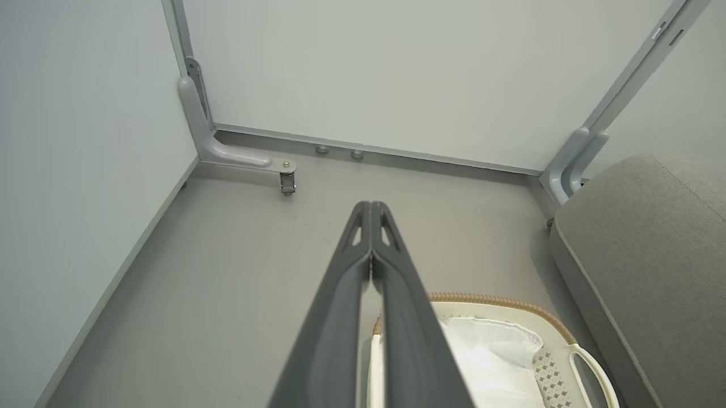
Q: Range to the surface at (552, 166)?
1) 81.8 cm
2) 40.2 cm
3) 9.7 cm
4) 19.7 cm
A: 1)
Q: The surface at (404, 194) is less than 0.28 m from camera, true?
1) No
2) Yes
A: 1)
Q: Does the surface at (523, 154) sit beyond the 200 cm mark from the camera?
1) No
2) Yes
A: 1)
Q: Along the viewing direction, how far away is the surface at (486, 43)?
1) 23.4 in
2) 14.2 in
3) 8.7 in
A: 1)
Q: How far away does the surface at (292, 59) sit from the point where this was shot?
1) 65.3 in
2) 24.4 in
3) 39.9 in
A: 2)
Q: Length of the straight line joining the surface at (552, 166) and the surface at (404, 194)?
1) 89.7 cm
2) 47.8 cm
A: 2)
